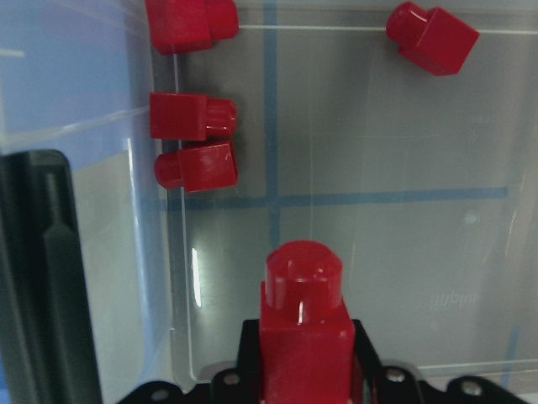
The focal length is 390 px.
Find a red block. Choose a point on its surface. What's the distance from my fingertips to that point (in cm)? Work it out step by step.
Where the fingertips would meet: pixel (301, 343), depth ≈ 16.0 cm
Red block: pixel (307, 330), depth ≈ 12.6 cm
Ahead = object depth − fingertip depth = 12.6 − 16.0 = -3.4 cm
Right of the fingertips ≈ -0.1 cm
Down from the fingertips ≈ -1.7 cm
Total distance = √(ahead² + right² + down²) = √((-3.4)² + (-0.1)² + (-1.7)²) = 3.8 cm
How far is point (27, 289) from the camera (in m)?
0.142
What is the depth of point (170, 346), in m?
0.347
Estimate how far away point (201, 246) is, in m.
0.326
